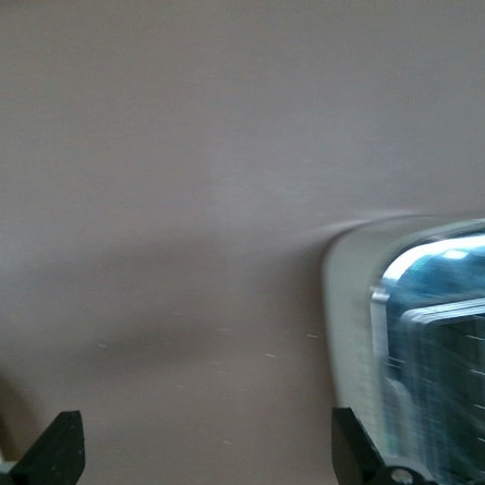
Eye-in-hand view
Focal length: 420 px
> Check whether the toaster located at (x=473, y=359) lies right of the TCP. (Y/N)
Y
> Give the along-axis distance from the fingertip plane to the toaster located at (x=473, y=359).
The toaster located at (x=473, y=359): 4.5in.
